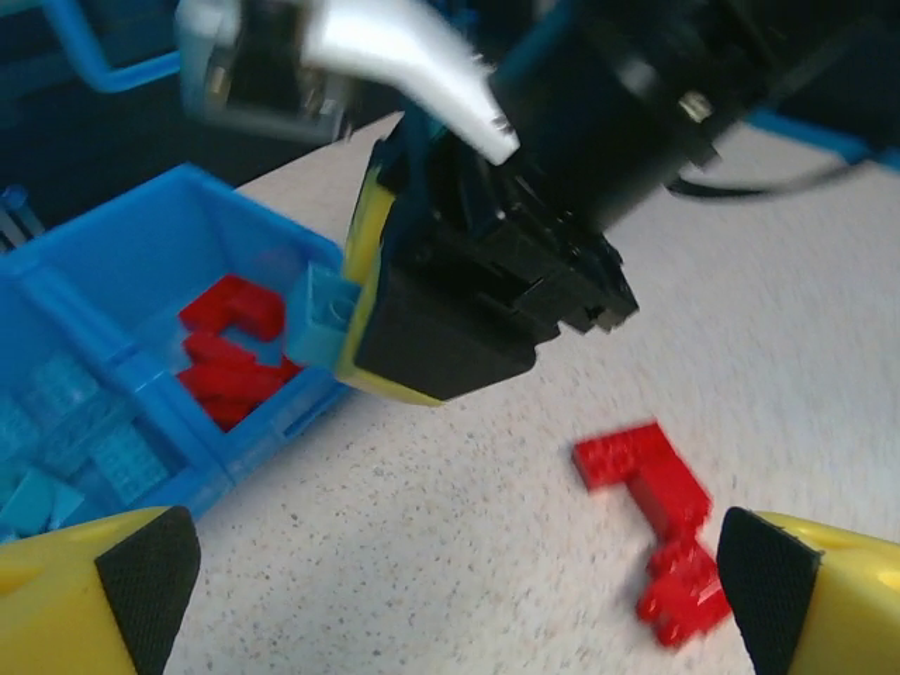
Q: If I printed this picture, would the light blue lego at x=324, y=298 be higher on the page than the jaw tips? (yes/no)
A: Yes
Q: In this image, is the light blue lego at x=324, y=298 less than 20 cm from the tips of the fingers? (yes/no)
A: Yes
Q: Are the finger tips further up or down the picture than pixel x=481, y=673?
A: Up
